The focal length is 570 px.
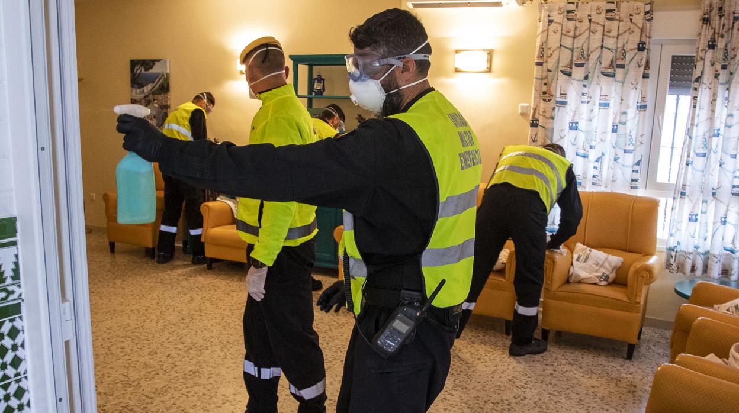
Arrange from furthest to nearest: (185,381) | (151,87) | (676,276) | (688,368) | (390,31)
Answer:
1. (151,87)
2. (676,276)
3. (185,381)
4. (688,368)
5. (390,31)

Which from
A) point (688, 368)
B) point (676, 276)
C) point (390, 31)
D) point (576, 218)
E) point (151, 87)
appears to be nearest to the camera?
point (390, 31)

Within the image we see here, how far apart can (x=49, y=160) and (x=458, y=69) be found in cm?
413

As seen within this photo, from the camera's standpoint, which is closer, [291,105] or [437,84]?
[291,105]

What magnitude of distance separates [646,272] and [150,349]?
3152 mm

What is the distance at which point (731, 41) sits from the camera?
3965mm

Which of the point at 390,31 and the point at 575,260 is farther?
the point at 575,260

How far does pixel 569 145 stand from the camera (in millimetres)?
4504

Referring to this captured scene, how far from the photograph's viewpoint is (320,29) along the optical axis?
561 cm

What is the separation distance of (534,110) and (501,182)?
1287 millimetres

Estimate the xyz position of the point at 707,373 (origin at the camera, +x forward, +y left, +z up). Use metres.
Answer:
(2.07, -1.23, -0.61)

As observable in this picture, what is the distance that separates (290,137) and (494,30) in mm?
3151

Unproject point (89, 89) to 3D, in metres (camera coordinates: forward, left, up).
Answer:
(6.77, 3.34, 1.40)

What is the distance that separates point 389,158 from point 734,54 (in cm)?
380

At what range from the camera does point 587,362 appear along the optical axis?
3.66 metres

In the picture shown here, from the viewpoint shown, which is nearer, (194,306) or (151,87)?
(194,306)

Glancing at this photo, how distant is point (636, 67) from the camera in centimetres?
426

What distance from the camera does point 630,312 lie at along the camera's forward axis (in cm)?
367

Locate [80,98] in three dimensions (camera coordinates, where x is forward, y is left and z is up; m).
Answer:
(6.91, 3.51, 1.31)

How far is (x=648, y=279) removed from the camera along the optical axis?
3641 millimetres

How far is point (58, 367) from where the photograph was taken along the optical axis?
1189 millimetres

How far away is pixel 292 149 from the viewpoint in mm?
1193

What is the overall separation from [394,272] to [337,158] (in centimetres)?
38
